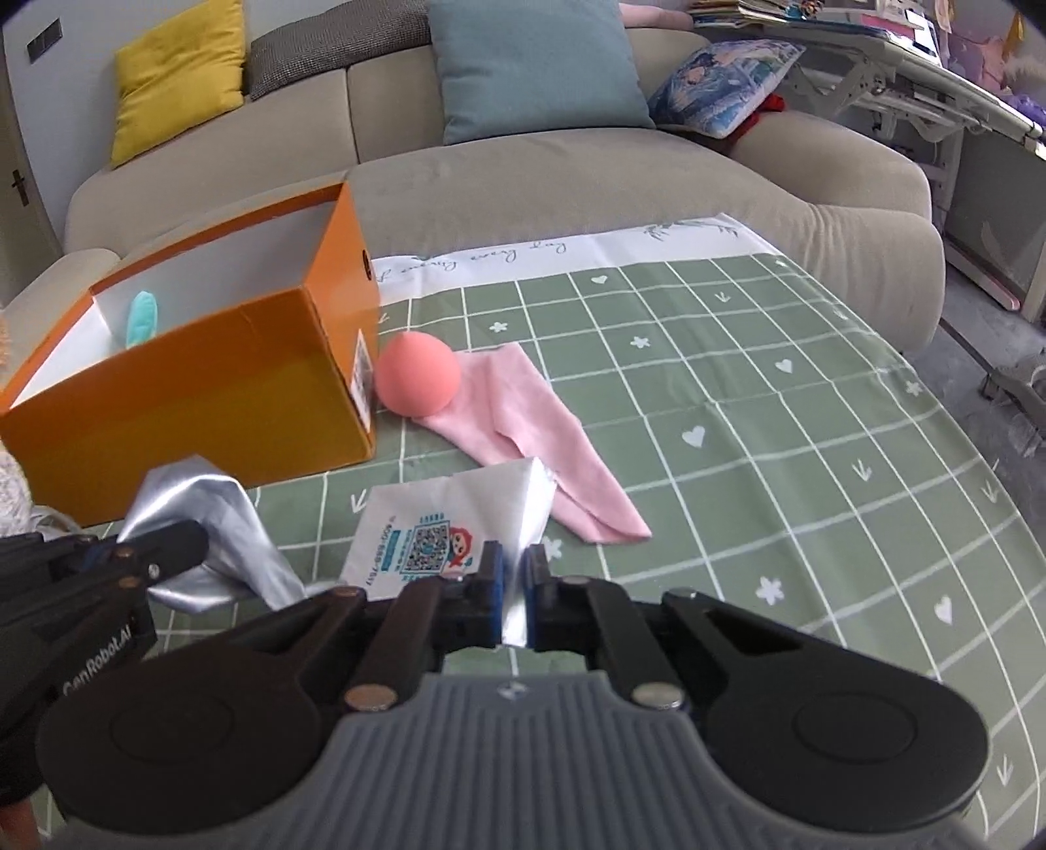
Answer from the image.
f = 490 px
<question>the depth at the pink ball located at (416, 373)? A rough figure will do. Tell me briefly.</question>
<answer>Roughly 0.27 m.</answer>
<question>Which lies at a shorter distance from the camera: the pink cloth located at (503, 414) or the orange box located at (252, 376)? Tell me briefly.</question>
<answer>The orange box, I think.</answer>
<question>Judging by the image, how wide do you think the pink ball located at (416, 373) is? A rough figure will do. Tell me briefly.</question>
<answer>Around 0.05 m across.</answer>
